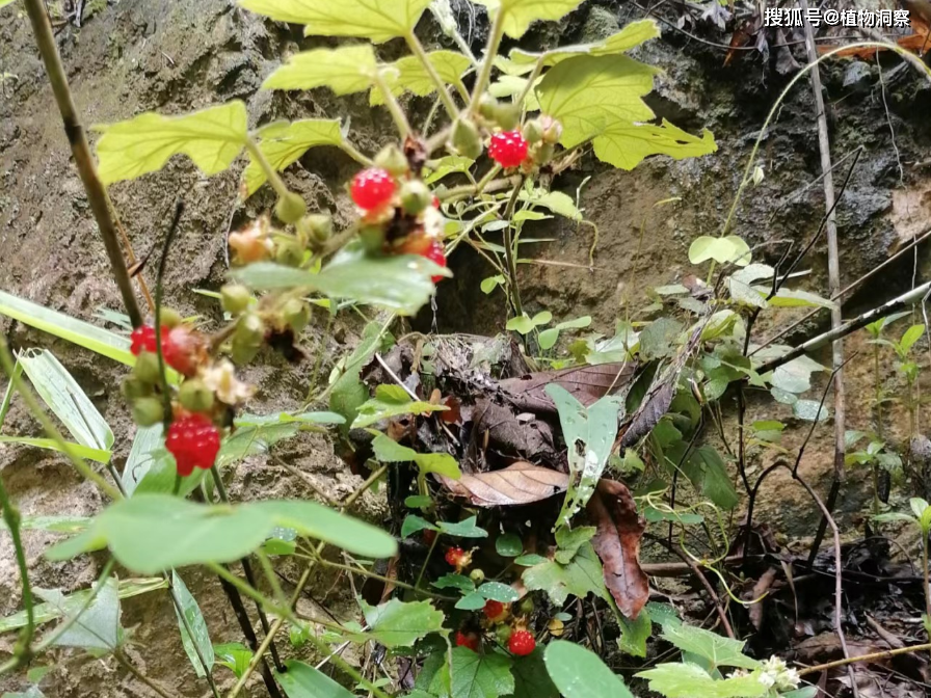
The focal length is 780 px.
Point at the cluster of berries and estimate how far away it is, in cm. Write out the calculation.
Position in the image: (191, 393)
Edge pixels: (162, 312), (208, 467)
Size in pixels = sqrt((208 - 162)^2 + (467 - 312)^2) = 162 px
Physical size: about 3.8 cm
Depth = focal length * physical size / size in pixels = 780 * 3.8 / 162 = 18.3 cm
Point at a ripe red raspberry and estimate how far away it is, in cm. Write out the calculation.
Position in the image: (192, 443)
Edge pixels: (186, 476), (196, 414)
Size in pixels = sqrt((196 - 186)^2 + (476 - 414)^2) = 63 px
Physical size: about 1.4 cm
Depth = focal length * physical size / size in pixels = 780 * 1.4 / 63 = 17.3 cm
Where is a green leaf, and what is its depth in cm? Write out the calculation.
Position in the image: (212, 532)
Edge pixels: (47, 554), (393, 538)
Size in pixels = sqrt((393 - 47)^2 + (554 - 538)^2) = 346 px
Physical size: about 6.2 cm
Depth = focal length * physical size / size in pixels = 780 * 6.2 / 346 = 14.0 cm
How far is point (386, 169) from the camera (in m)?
0.186
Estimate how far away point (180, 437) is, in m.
0.180
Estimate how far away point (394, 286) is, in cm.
16.7
